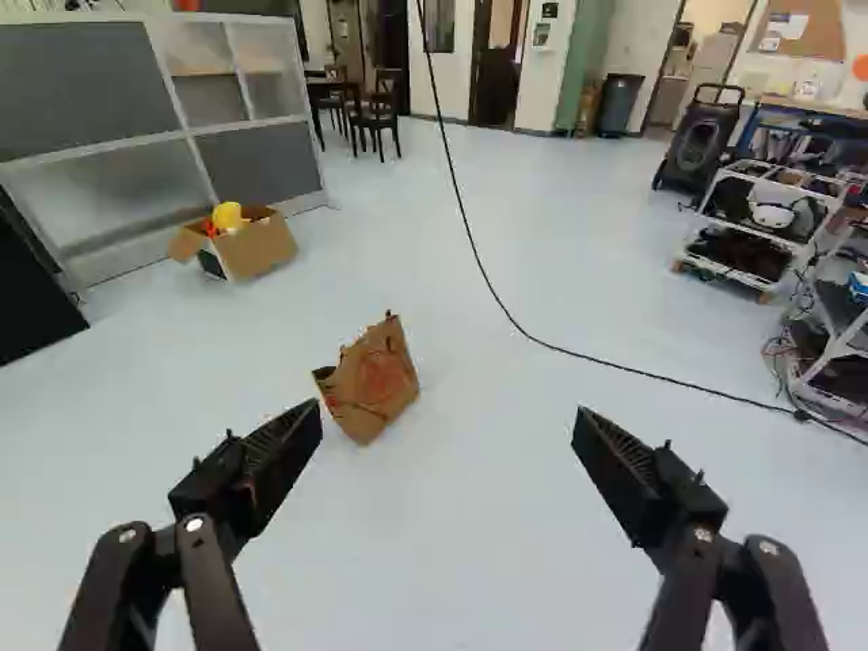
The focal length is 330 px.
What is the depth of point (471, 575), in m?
0.88
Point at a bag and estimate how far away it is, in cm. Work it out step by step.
Position in the image: (370, 381)
Endpoints: (331, 415), (408, 353)
Apparent size = √((408 − 331)² + (415 − 353)²) = 99 px
True size ≈ 35.2 cm
Depth = focal length × true size / apparent size = 330 × 35.2 / 99 = 117.3 cm
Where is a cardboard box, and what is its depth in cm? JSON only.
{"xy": [243, 247], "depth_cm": 193.5}
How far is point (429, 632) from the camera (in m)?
0.79
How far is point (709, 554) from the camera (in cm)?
9.7
